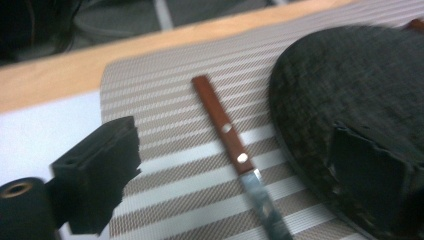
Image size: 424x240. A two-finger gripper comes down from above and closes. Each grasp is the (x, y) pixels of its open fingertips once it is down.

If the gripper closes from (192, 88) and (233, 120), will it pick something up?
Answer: No

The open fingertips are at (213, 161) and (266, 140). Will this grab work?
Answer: No

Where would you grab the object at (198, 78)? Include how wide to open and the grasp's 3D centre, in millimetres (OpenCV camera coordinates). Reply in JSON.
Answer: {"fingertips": [[192, 112], [231, 97]], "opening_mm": 37, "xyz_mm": [1, -13, 186]}

